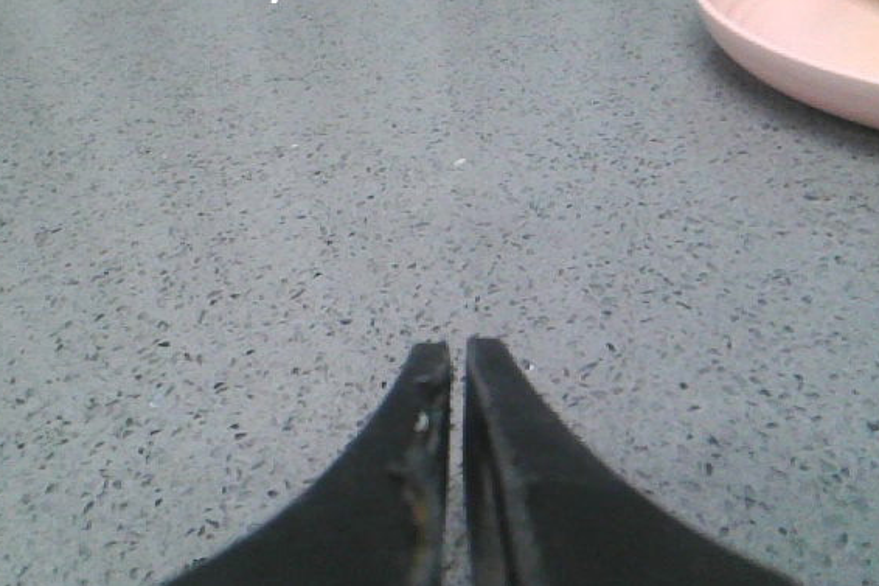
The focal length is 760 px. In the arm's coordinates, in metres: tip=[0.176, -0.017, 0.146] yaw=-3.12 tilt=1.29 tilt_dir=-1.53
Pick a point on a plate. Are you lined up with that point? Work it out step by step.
Plate: at (794, 3)
Where the gripper would land if lowered vertically: (455, 564)
Gap right in the image: about 0.143 m
Gap up in the image: about 0.237 m
Image right, in the arm's axes = (cos(yaw), sin(yaw)) = (cos(-3.12), sin(-3.12)) = (-1.000, -0.022)
Image up, in the arm's axes = (-sin(yaw), cos(yaw)) = (0.022, -1.000)
Move = gap right * image right + gap up * image up = 0.143 * (-1.000, -0.022) + 0.237 * (0.022, -1.000) = (-0.138, -0.240) m
Target = tip + move = (0.176, -0.017) + (-0.138, -0.240) = (0.038, -0.257) m
Length of the move = sqrt((-0.138)^2 + (-0.240)^2) = 0.277 m
Lined up (within 0.02 m)? 0.277 >= 0.02, so no
